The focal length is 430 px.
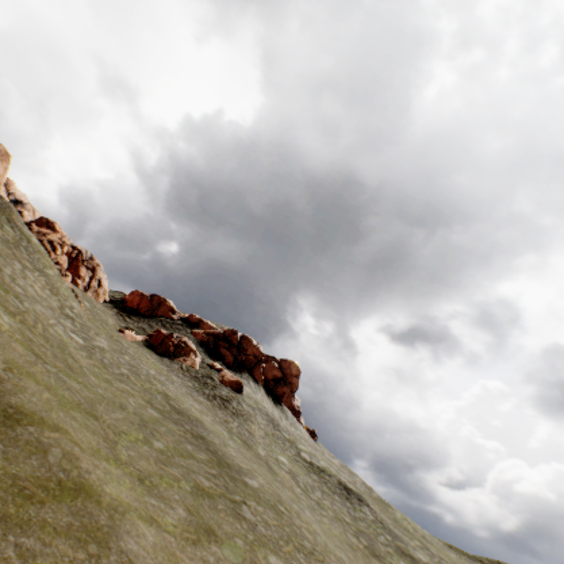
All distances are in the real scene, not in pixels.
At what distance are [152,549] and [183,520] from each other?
3.70 meters

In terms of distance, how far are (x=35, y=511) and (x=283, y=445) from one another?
110 ft

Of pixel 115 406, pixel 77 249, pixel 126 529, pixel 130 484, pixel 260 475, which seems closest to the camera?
pixel 126 529

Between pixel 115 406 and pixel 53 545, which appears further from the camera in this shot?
pixel 115 406

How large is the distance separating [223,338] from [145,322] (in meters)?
10.4

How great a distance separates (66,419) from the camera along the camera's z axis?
15.2 m

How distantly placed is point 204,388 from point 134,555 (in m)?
31.3

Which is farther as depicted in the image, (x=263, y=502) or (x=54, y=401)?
(x=263, y=502)

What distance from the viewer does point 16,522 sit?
359 inches

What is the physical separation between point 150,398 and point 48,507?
18.2 meters

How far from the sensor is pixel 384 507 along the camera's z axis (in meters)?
50.9

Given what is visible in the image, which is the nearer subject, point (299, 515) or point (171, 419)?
point (299, 515)

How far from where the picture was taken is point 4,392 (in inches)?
524

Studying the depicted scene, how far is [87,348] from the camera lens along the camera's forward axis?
92.1 ft

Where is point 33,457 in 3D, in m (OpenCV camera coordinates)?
(-7.24, 5.13, 11.58)

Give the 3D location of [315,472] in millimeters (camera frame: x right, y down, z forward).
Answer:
(3047, 18343, 40490)

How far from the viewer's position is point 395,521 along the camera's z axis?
4747 centimetres

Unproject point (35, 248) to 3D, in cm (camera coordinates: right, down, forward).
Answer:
(-2230, -291, 3732)

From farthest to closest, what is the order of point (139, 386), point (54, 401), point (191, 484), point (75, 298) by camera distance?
1. point (75, 298)
2. point (139, 386)
3. point (191, 484)
4. point (54, 401)

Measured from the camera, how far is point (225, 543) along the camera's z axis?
51.2 ft

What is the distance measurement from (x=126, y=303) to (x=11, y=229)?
25.4 meters

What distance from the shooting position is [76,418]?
16146 mm

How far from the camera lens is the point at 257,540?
17.5 metres
